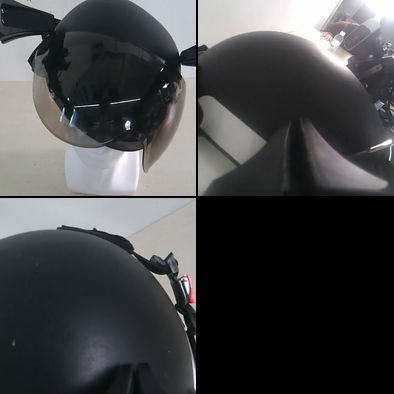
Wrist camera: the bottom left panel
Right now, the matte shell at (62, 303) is 0.048 meters from the gripper tips.
